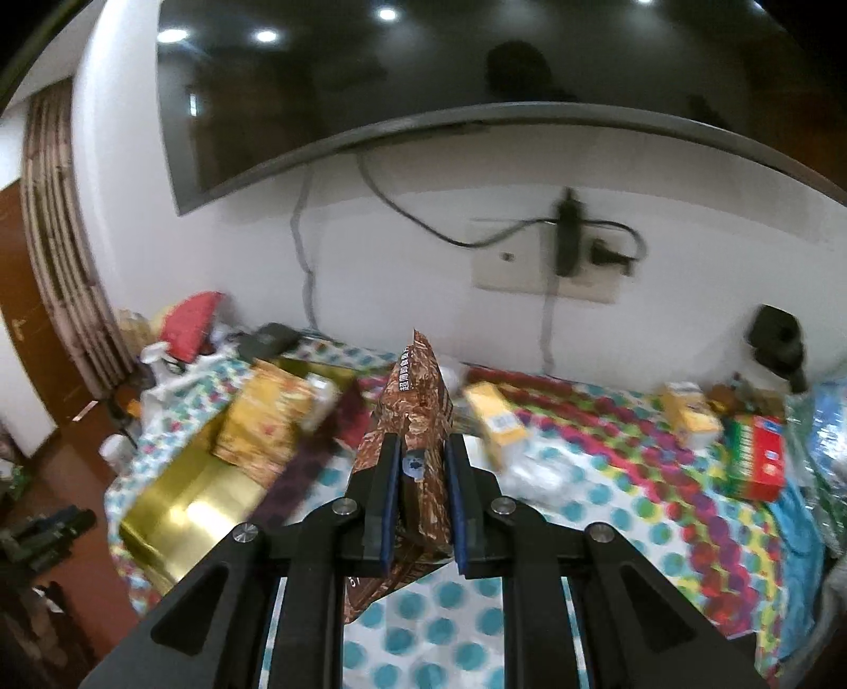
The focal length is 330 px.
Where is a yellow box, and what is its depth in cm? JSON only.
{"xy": [504, 434], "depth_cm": 28.1}
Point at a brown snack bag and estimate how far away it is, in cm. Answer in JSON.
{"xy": [413, 407], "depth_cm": 12.4}
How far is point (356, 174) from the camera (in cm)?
37.2
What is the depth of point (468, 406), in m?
0.328
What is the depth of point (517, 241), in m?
0.334
